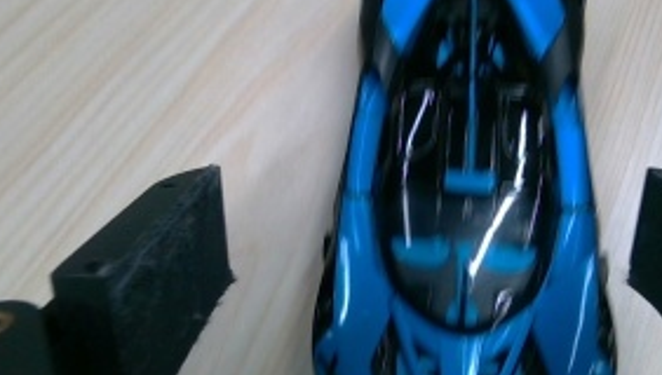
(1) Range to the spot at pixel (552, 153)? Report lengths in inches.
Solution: About 4.6 in from the camera.
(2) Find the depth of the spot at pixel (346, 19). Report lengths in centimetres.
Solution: About 18.4 cm.
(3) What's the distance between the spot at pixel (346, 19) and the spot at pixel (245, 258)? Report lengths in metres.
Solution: Somewhere around 0.093 m.
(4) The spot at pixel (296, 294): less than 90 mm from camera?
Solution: no
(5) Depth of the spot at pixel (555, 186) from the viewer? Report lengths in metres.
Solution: Its depth is about 0.114 m.
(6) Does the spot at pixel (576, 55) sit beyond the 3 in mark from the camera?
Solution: yes
